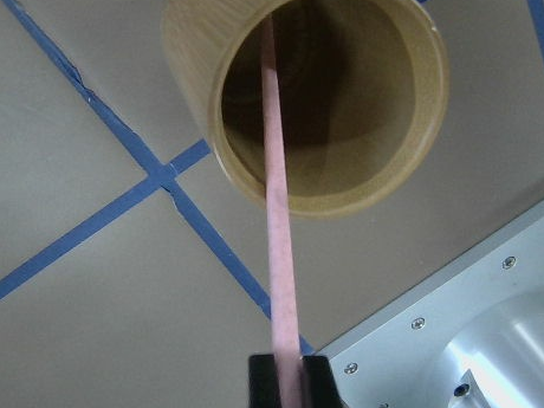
The surface at (402, 192) lies at roughly thirty-six centimetres from the camera.
The actual distance between the surface at (170, 325) and the surface at (4, 263) is close to eleven centimetres.
Straight-line distance, the surface at (172, 39) to the surface at (522, 322): thirty-four centimetres.
The surface at (172, 39) lies at roughly twenty-four centimetres from the camera.
The distance of the surface at (78, 389) from the surface at (402, 192) is about twenty-five centimetres.
In the comparison between the surface at (78, 389) and the surface at (522, 322), the closer to the camera is the surface at (78, 389).
